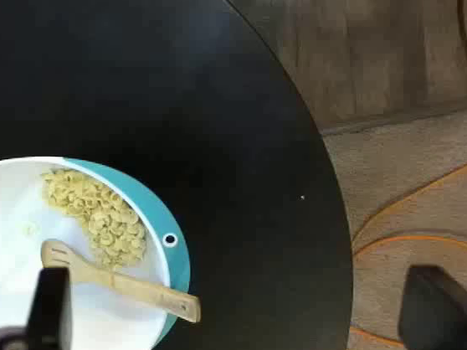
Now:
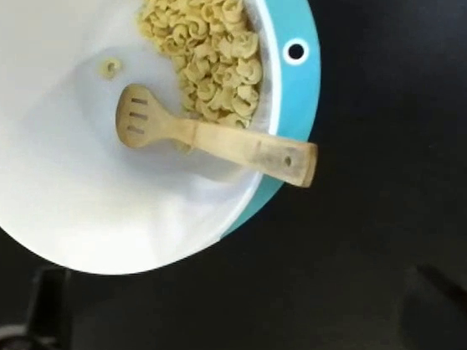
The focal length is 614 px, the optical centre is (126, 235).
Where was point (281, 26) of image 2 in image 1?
[157, 227]
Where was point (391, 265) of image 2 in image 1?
[252, 318]
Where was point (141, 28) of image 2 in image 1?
[47, 201]
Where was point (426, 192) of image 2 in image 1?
[261, 270]
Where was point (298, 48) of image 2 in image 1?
[170, 237]
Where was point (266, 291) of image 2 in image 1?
out of view
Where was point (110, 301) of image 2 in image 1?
out of view
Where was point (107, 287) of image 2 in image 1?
out of view
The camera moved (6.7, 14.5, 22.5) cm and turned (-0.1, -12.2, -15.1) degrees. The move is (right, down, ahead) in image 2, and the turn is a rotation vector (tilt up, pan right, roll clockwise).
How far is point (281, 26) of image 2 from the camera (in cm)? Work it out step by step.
Same point in image 1: (157, 227)
Lens distortion: small
With the camera's turn undone = (157, 227) rotated by (0.1, 12.2, 15.1) degrees = (291, 252)
Parallax in y = 252 - 26 = 226 px
Pixels from centre = 252 - 235 = 17 px
Depth = (focal length * move down - pixels from centre * move ahead) / parallax = (614 * 14.5 - 17 * 22.5) / 226 = (8903 - 382.5) / 226 = 8520.5 / 226 = 37.7 cm
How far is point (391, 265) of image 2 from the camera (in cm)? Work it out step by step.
Same point in image 1: (252, 318)
Lens distortion: small
With the camera's turn undone = (252, 318) rotated by (0.1, 12.2, 15.1) degrees = (367, 372)
Parallax in y = 372 - 265 = 107 px
Pixels from centre = 372 - 235 = 137 px
Depth = (focal length * move down - pixels from centre * move ahead) / parallax = (614 * 14.5 - 137 * 22.5) / 107 = (8903 - 3082.5) / 107 = 5820.5 / 107 = 54.4 cm
